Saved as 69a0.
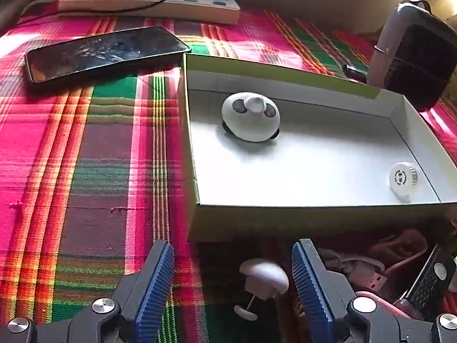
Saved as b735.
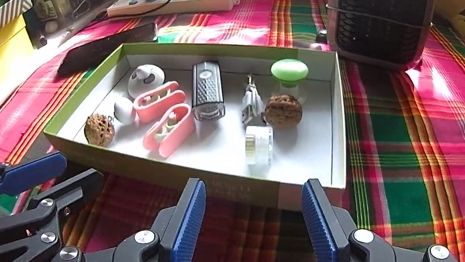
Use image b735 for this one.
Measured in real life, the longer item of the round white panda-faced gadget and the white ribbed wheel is the round white panda-faced gadget.
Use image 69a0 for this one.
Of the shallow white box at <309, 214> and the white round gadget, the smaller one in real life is the white round gadget.
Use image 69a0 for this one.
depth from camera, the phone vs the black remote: farther
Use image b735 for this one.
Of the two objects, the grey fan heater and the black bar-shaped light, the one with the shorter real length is the black bar-shaped light.
